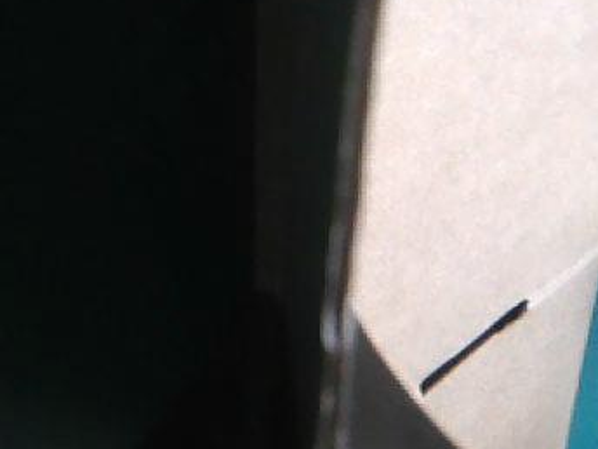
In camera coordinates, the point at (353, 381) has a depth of 9 cm.
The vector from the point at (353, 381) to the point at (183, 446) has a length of 2 cm.
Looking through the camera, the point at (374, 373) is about 9 cm away.
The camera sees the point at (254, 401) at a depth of 9 cm.
